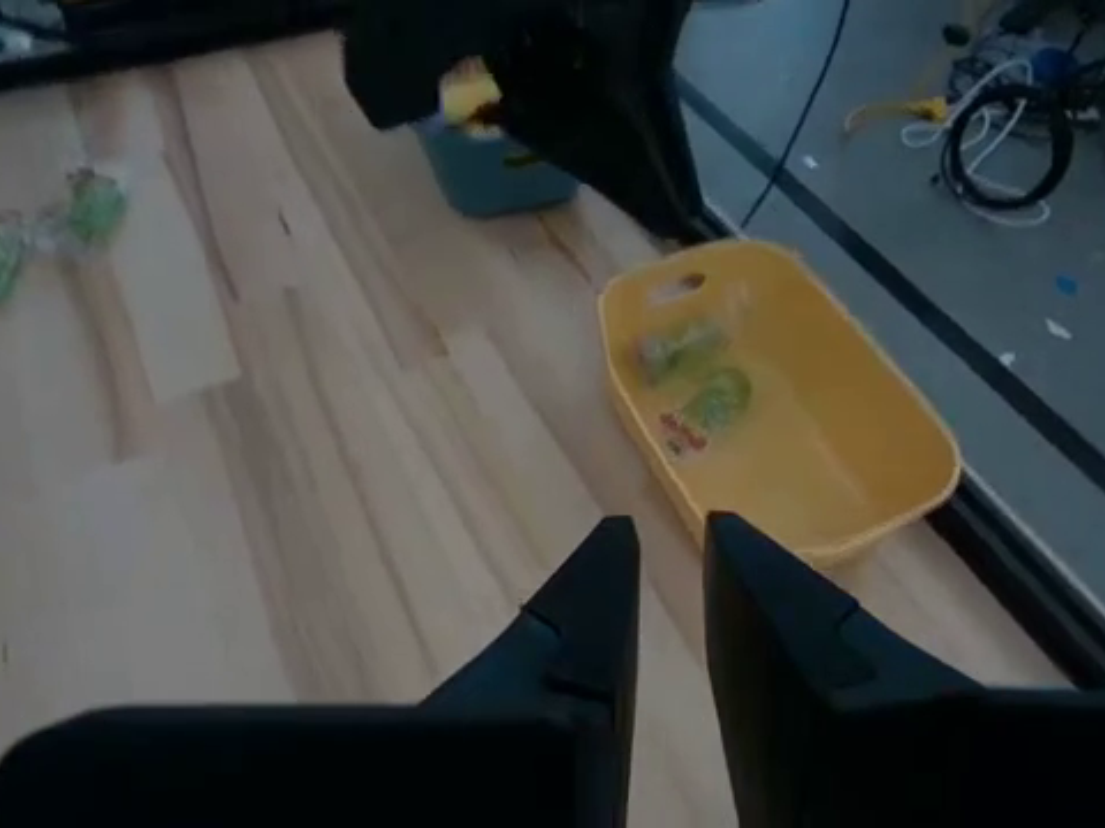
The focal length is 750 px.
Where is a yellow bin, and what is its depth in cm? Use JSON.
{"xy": [820, 451], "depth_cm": 35.5}
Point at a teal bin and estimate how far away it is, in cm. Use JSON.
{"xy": [498, 182], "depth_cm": 42.4}
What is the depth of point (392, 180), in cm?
46.2
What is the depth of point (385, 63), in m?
0.20
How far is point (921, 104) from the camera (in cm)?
207.2
